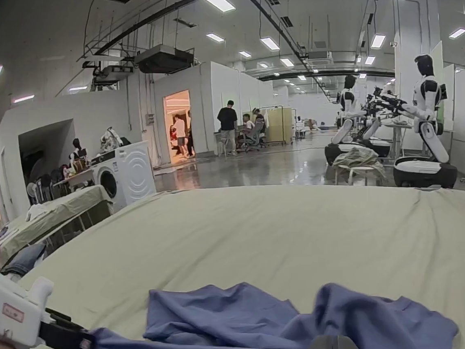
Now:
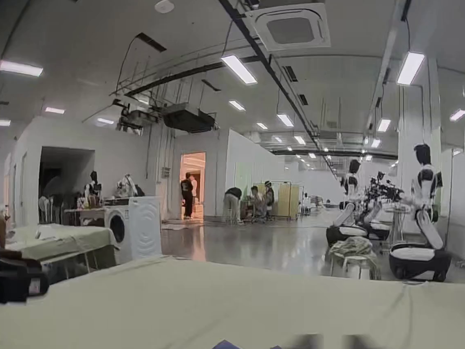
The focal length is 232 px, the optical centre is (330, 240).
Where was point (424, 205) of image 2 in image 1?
[428, 117]
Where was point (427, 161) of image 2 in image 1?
[429, 73]
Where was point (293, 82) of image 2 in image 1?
[275, 5]
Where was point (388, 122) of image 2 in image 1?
[382, 38]
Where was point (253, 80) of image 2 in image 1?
[231, 7]
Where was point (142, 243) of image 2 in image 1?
[135, 191]
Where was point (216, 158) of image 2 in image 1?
[200, 94]
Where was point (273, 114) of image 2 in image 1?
[256, 40]
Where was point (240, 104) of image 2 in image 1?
[218, 35]
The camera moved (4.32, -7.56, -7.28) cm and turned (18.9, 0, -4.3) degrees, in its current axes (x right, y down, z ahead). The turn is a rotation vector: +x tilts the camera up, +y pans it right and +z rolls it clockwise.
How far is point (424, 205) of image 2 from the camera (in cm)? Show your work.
In image 1: (428, 117)
Lens distortion: too large to triangulate
Estimated depth ≈ 237.2 cm
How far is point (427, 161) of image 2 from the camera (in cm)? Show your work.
In image 1: (429, 73)
Lens distortion: too large to triangulate
Estimated depth ≈ 243.7 cm
